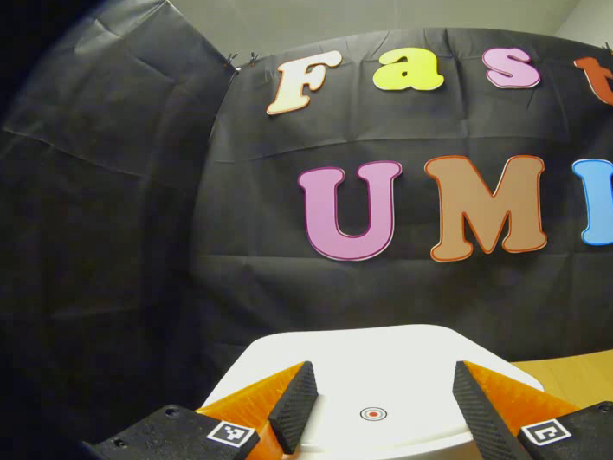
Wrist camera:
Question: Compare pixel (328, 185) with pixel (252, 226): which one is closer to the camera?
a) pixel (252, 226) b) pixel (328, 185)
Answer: b) pixel (328, 185)

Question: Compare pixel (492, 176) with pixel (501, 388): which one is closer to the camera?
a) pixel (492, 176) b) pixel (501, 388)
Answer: b) pixel (501, 388)

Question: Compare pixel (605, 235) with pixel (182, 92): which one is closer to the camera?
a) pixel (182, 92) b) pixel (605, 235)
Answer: b) pixel (605, 235)

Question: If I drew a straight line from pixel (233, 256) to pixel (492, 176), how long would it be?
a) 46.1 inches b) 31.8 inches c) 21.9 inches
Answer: b) 31.8 inches

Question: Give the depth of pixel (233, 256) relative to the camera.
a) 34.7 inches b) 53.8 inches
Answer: a) 34.7 inches

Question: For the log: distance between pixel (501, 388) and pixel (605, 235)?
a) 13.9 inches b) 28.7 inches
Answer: b) 28.7 inches

